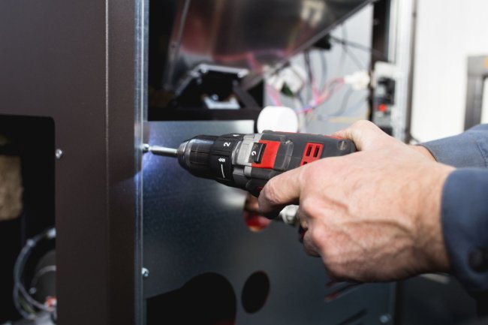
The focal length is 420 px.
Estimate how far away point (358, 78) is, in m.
1.13
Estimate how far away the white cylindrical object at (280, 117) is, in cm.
59.0
